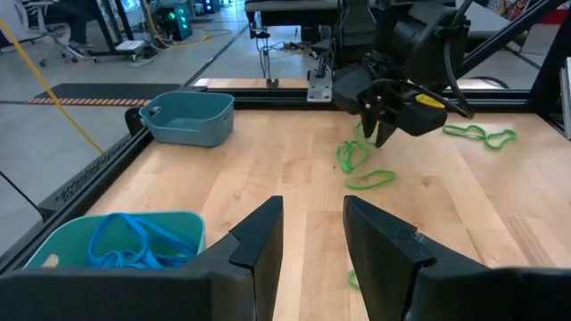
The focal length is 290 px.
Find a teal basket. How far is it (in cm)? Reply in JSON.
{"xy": [189, 117], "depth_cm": 57.9}
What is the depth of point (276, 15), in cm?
89.6
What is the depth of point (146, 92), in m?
2.940
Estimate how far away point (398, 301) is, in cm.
6.6
